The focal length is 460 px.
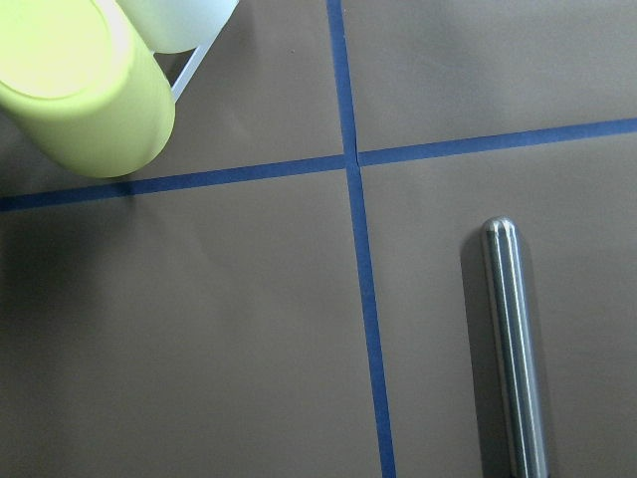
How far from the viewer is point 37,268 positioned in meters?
0.33

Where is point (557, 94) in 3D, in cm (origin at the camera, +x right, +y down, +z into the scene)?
(16.2, -10.0, 31.4)

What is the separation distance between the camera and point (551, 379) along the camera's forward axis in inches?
12.63

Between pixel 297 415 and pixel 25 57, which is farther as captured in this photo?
pixel 297 415

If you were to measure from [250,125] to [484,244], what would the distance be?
179 mm

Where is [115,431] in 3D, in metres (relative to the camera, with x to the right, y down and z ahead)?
(-0.146, 0.137, 0.333)

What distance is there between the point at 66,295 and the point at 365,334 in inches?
8.46

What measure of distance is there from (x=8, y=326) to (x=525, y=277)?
36.7cm

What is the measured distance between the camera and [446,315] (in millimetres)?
322

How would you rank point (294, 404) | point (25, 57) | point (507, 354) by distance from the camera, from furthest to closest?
point (294, 404) → point (507, 354) → point (25, 57)

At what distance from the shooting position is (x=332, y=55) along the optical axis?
0.32 metres

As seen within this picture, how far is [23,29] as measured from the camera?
166mm

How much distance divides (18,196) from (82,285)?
0.08m

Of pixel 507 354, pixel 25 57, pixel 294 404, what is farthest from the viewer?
pixel 294 404

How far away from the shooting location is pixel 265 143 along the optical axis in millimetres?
321

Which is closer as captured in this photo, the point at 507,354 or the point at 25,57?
the point at 25,57

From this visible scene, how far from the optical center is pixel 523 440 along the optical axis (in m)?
0.30

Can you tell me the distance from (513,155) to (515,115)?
0.091 feet

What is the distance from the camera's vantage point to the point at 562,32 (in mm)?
312

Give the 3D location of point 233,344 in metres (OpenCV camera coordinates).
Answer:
(-0.061, 0.072, 0.328)

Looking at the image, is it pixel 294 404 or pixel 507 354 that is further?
pixel 294 404

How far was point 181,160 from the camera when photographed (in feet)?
1.06

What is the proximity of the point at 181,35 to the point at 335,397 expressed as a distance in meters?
0.25
